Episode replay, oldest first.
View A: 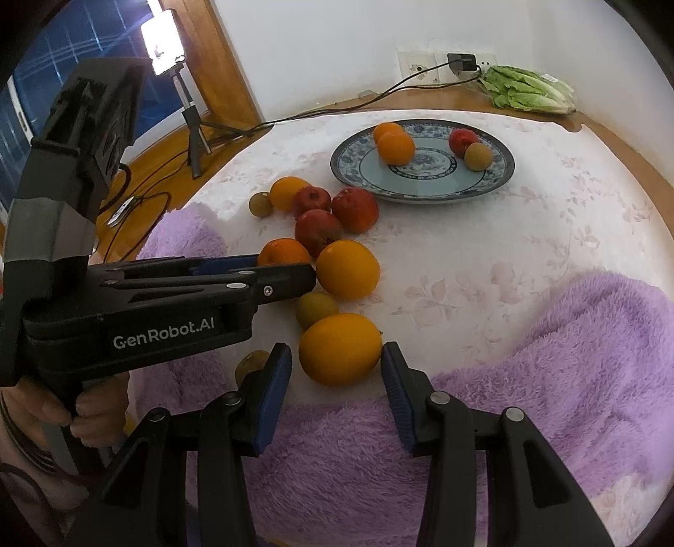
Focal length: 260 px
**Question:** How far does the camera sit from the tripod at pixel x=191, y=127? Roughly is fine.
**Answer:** 38 cm.

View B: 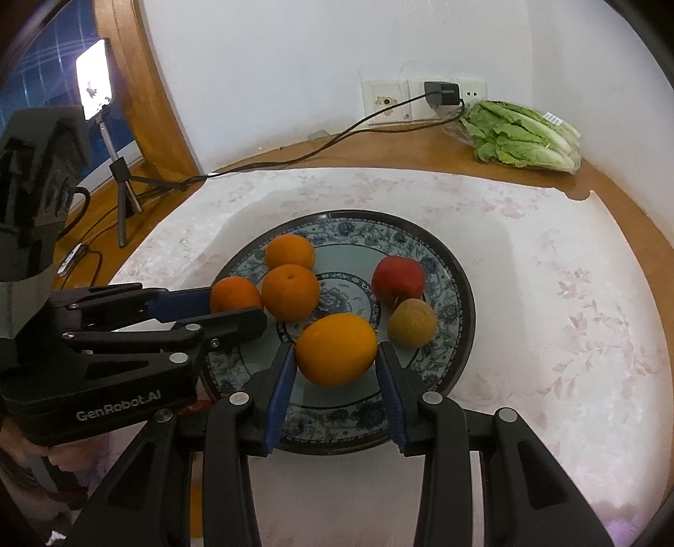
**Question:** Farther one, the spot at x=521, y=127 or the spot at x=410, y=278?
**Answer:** The spot at x=521, y=127.

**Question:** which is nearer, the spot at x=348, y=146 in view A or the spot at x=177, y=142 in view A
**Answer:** The spot at x=348, y=146 in view A.

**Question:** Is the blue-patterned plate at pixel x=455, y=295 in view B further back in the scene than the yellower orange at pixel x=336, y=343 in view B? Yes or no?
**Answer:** Yes.

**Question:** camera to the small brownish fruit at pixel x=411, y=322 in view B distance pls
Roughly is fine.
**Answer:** 13 cm.

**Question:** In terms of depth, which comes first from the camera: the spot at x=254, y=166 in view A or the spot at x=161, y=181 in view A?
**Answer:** The spot at x=254, y=166 in view A.

